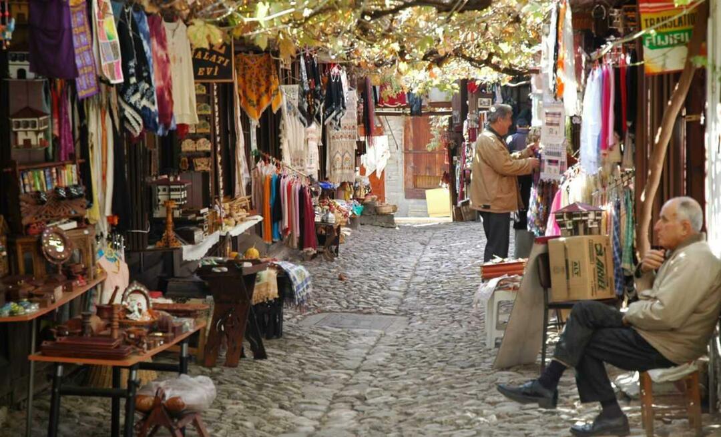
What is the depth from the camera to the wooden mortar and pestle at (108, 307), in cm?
689.1
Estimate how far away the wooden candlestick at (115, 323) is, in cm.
667.2
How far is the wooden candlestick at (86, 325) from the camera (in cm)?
663.3
